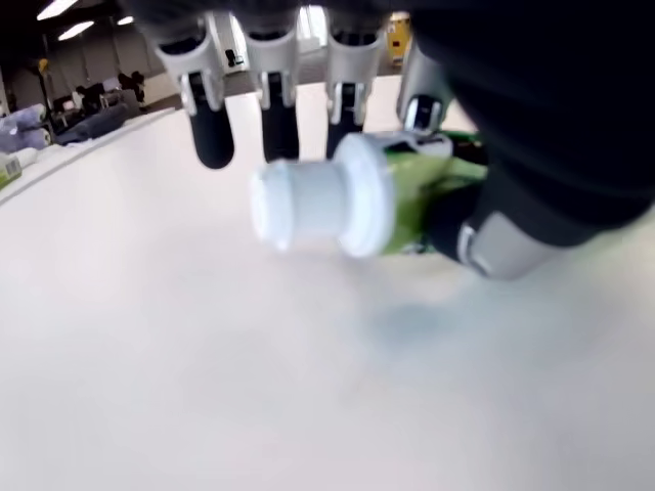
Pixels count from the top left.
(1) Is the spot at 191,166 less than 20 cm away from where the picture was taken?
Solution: No
